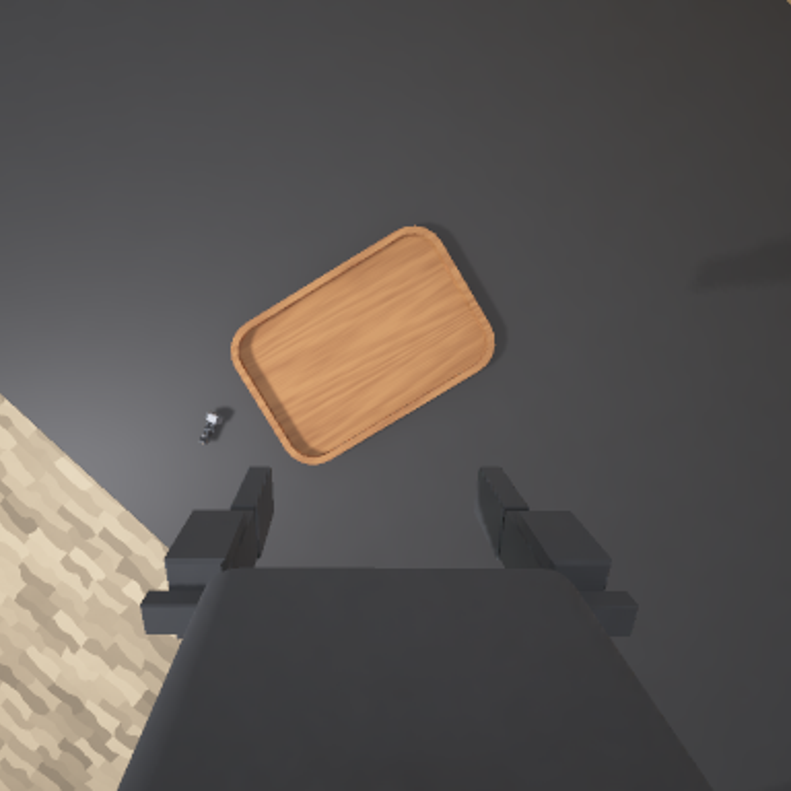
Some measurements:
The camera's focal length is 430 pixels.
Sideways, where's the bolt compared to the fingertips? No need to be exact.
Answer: left by 15 cm
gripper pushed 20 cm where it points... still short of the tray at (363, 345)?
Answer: yes
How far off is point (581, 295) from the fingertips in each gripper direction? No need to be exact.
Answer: right by 23 cm, up by 5 cm, forward by 31 cm
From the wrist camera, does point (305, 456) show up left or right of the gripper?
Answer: left
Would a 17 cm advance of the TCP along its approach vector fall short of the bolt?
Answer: yes
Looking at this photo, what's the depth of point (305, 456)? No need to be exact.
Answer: around 45 cm
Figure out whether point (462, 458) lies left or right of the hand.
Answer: right
